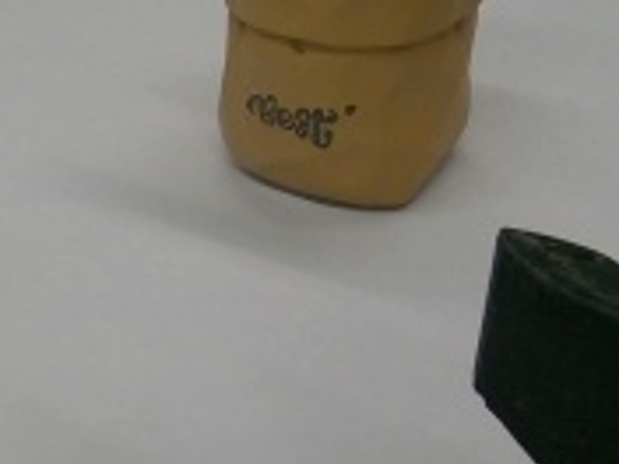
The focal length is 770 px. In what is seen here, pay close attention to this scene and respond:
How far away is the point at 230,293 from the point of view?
22.9 cm

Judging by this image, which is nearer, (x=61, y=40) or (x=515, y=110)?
(x=515, y=110)

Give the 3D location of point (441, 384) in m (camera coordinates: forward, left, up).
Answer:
(0.204, -0.032, -0.039)

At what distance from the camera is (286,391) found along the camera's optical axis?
201 mm

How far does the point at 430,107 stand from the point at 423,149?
1.4 centimetres

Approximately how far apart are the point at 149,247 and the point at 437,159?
0.098m

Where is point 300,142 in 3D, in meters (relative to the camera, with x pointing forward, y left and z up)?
(0.247, 0.003, 0.028)

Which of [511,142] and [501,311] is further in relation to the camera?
[511,142]

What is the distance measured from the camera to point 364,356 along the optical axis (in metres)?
0.211

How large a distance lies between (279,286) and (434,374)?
0.052 meters

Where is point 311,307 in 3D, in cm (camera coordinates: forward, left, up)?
(22.5, 0.0, -2.2)

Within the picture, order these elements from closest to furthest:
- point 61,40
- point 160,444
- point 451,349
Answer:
point 160,444 < point 451,349 < point 61,40

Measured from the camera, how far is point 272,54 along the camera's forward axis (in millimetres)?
236

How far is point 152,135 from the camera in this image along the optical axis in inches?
11.82

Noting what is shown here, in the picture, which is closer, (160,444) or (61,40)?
(160,444)

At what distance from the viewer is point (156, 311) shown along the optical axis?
224 mm

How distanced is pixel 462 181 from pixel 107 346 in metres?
0.133

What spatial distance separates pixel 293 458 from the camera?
0.608ft

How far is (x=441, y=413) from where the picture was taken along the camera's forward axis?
19.7 cm

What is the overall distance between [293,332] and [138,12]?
0.247 m

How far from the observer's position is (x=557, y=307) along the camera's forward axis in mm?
89

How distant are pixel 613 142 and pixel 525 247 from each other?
0.685ft

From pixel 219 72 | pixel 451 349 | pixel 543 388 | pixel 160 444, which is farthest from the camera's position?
pixel 219 72
